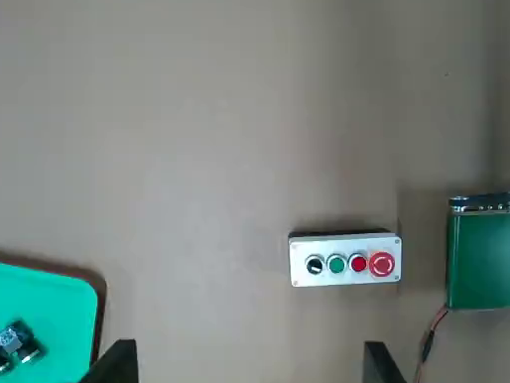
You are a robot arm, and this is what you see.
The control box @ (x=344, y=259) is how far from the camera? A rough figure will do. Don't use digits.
twenty-three inches
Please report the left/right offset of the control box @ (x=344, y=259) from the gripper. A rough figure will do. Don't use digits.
right: four inches
